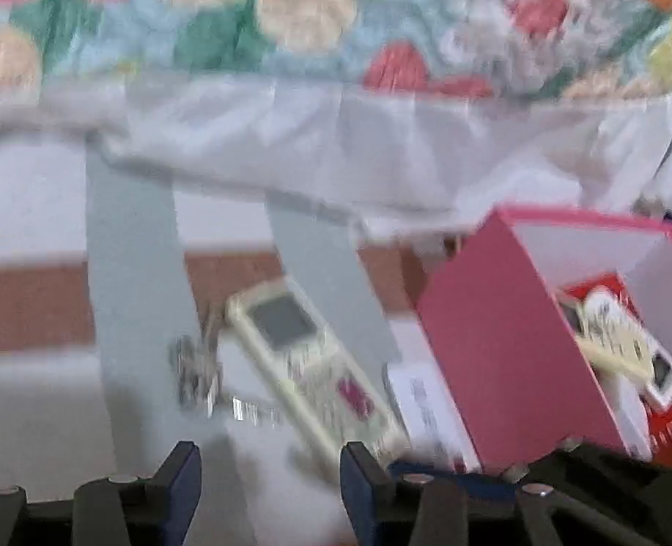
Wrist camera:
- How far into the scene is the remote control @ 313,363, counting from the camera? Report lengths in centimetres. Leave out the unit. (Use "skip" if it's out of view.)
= 31.9
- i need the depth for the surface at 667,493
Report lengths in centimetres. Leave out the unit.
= 15.5
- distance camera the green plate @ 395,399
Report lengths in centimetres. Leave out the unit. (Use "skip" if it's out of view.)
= skip
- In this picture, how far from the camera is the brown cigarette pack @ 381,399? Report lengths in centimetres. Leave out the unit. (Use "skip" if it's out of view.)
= skip
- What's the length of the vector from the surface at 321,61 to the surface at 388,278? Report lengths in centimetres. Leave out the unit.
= 16.4
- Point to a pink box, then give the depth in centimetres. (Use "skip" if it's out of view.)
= 492,343, 33.1 cm
